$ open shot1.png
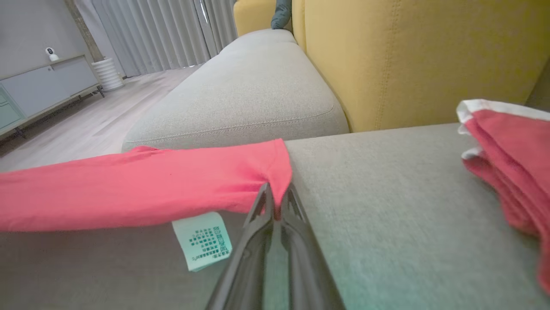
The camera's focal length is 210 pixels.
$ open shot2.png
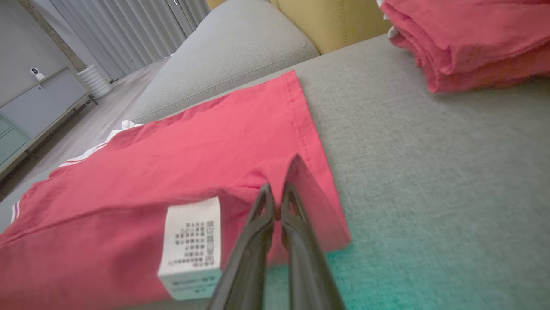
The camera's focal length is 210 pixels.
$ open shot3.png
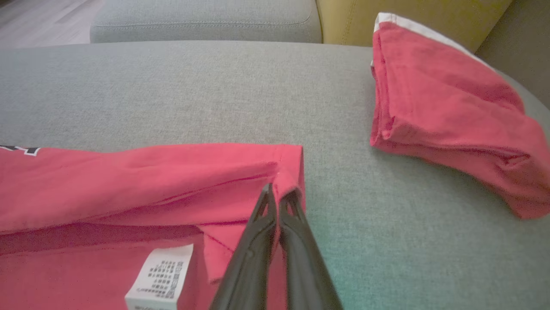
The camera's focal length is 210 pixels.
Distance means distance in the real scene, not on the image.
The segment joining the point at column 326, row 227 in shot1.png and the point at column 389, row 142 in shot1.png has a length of 159 millimetres.
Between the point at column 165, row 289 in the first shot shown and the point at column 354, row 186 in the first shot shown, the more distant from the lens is the point at column 354, row 186 in the first shot shown.
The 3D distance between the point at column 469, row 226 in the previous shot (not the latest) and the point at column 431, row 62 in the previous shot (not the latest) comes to 120 millimetres.
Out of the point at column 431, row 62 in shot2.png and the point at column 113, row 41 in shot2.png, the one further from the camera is the point at column 113, row 41 in shot2.png.
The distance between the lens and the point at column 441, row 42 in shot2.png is 140 millimetres.
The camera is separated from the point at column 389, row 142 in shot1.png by 257 millimetres.
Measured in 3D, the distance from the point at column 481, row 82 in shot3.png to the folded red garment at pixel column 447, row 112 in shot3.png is 80 millimetres.
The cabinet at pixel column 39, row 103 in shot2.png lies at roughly 1992 millimetres from the camera.
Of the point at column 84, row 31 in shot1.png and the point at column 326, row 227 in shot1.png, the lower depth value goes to the point at column 326, row 227 in shot1.png.
